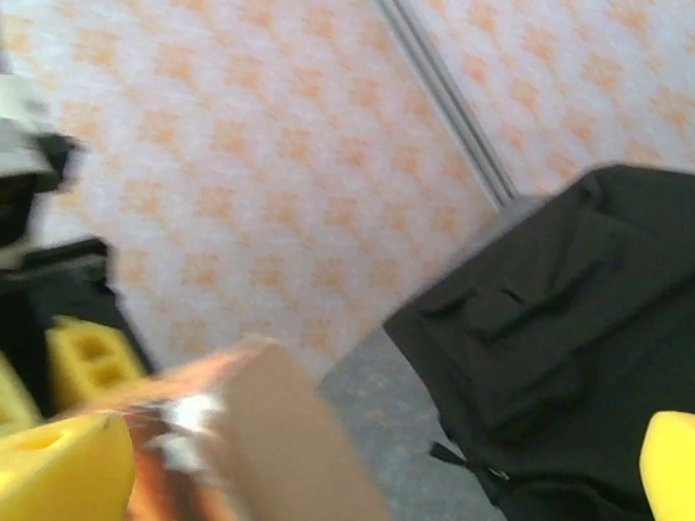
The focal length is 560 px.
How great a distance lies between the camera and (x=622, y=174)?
1.684 ft

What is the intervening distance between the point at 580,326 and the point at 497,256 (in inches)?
5.43

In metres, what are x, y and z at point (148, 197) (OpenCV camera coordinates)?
(-0.262, -0.084, 0.756)

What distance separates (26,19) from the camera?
0.685 m

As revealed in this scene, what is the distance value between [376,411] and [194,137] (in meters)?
0.435

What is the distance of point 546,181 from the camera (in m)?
0.865

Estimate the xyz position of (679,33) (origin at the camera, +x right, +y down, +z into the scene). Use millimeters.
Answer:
(342, -233, 540)

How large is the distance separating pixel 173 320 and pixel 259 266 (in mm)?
137

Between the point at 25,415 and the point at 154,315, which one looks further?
the point at 154,315

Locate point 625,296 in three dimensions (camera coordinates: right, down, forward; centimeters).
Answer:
(20.1, 2.6, 39.5)

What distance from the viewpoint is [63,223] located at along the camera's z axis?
72.3 cm

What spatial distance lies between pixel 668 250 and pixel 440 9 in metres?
0.552

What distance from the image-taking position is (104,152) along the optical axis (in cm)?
73.1

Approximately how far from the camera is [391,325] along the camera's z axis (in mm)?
554

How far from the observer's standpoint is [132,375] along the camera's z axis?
0.676 ft

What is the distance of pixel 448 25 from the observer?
2.649 feet

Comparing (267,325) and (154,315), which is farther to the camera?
(267,325)

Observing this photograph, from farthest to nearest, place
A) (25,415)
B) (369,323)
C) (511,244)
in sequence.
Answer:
(369,323), (511,244), (25,415)

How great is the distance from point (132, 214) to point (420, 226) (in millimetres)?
432

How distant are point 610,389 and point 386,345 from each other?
42.0cm

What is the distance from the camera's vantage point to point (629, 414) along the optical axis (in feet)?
1.127

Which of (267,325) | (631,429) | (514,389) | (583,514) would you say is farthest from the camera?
(267,325)

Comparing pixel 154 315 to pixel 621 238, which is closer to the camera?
pixel 621 238
